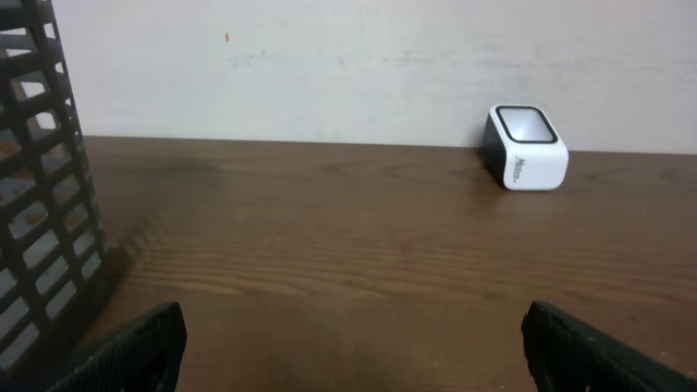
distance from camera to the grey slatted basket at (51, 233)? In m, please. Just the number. 0.235
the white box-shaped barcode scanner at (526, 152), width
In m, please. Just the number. 0.116
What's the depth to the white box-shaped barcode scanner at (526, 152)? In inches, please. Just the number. 18.2
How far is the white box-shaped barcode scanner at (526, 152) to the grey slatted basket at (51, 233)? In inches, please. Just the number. 19.4
